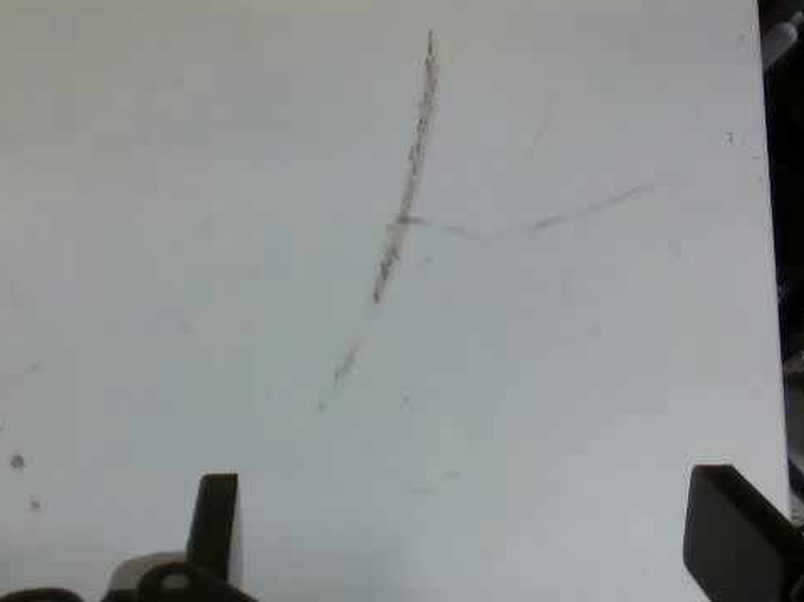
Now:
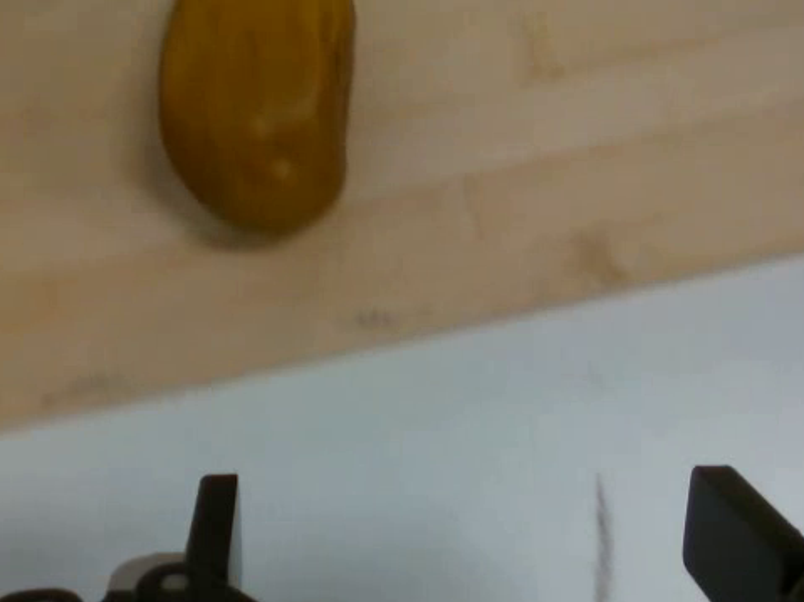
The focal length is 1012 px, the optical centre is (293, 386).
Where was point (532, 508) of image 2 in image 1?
[378, 30]
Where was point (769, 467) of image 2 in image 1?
[574, 11]
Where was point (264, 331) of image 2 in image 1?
out of view
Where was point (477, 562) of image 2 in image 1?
[328, 68]
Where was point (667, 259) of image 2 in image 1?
out of view
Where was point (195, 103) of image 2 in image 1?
out of view
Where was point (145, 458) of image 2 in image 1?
out of view
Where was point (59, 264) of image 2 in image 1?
out of view
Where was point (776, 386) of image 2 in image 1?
out of view
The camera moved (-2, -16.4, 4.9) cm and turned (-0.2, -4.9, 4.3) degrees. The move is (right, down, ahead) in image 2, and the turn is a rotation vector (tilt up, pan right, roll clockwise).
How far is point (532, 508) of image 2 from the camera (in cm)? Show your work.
In image 1: (378, 30)
Lens distortion: small
Corrected for the turn = (378, 30) rotated by (0.2, 4.9, -4.3) degrees = (439, 14)
Disparity in y = 14 - 508 = -494 px
Pixels from centre = 14 - 386 = -372 px
Depth = (focal length × move down - pixels from centre × move ahead) / disparity = (1012 × (-16.4) - (-372) × 4.9) / (-494) = (-16596.8 - (-1822.8)) / (-494) = -14774 / (-494) = 29.9 cm
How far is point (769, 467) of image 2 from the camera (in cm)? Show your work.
In image 1: (574, 11)
Lens distortion: small
Corrected for the turn = (574, 11) rotated by (0.2, 4.9, -4.3) degrees = (640, -27)
Disparity in y = -27 - 467 = -494 px
Pixels from centre = -27 - 386 = -413 px
Depth = (focal length × move down - pixels from centre × move ahead) / disparity = (1012 × (-16.4) - (-413) × 4.9) / (-494) = (-16596.8 - (-2023.7)) / (-494) = -14573.1 / (-494) = 29.5 cm
